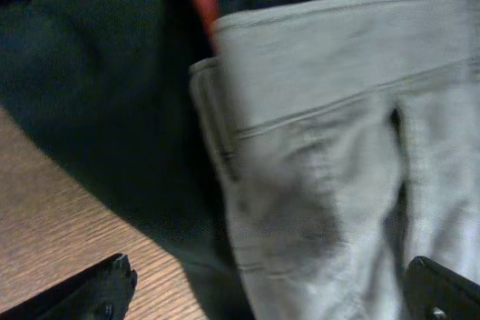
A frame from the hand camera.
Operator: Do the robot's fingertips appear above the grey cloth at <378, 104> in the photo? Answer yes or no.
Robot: No
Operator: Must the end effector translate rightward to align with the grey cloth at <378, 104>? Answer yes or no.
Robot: Yes
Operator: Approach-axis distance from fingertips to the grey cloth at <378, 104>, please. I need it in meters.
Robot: Approximately 0.053 m
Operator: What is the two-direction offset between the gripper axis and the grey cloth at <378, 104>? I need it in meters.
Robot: Right 0.047 m, up 0.042 m
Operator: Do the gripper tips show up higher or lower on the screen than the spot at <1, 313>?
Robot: Higher
